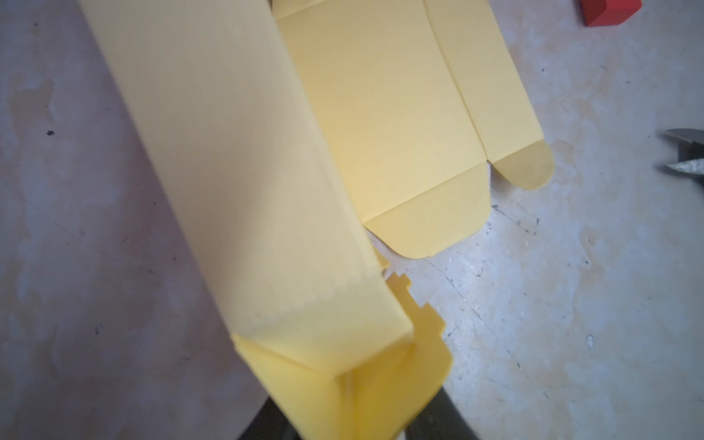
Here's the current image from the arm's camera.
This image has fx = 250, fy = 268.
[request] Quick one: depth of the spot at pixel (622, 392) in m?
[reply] About 0.162 metres.
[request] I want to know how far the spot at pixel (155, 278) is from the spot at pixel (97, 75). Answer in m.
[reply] About 0.140 metres.
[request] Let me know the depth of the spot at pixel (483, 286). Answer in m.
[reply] About 0.166 metres.
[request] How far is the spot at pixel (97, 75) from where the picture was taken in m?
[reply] About 0.172 metres.
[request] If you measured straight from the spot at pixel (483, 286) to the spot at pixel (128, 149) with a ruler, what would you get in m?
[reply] About 0.254 metres.
